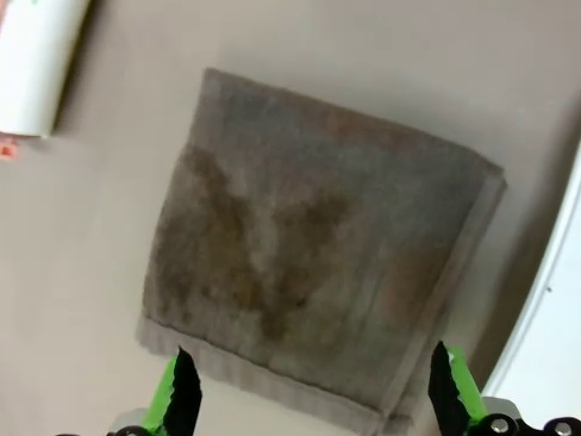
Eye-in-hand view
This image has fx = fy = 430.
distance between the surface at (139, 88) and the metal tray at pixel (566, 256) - 25.8 cm
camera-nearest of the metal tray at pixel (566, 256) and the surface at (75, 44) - The metal tray at pixel (566, 256)
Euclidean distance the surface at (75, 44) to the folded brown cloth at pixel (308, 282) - 22.7 cm
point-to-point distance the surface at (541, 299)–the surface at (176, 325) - 20.9 cm
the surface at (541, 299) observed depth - 19.1 cm
